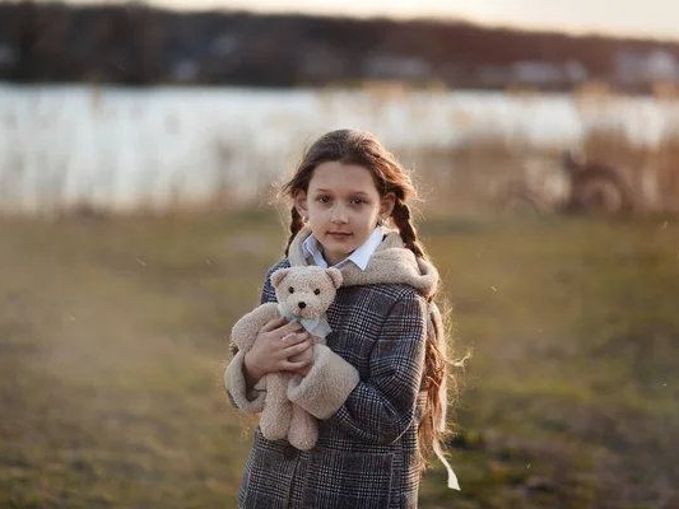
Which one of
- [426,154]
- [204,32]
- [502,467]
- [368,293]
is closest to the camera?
[368,293]

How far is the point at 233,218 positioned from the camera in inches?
422

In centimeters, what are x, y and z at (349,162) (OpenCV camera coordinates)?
(2, -20, 229)

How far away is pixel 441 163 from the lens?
31.3ft

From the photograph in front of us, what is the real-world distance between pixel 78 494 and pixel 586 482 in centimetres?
210

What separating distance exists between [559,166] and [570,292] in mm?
2744

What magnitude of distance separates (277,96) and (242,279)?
2.71m

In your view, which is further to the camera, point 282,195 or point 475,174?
point 475,174

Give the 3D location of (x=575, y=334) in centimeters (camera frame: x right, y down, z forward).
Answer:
(157, 53, 722)

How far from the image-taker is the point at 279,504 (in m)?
2.32

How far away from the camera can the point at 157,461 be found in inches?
198

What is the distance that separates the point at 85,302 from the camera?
8.66 metres

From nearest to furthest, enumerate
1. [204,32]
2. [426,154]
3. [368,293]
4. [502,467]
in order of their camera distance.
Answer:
[368,293]
[502,467]
[426,154]
[204,32]

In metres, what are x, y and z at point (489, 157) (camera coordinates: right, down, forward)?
(1.39, -0.90, 10.00)

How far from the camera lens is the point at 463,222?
34.8ft

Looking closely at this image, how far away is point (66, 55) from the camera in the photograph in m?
11.9

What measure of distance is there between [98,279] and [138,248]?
0.92 meters

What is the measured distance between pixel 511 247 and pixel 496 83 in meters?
2.07

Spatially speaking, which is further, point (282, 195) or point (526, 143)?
point (526, 143)

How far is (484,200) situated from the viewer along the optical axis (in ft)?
34.6

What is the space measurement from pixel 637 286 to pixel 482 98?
9.13 feet

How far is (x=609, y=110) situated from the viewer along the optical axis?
33.8 ft
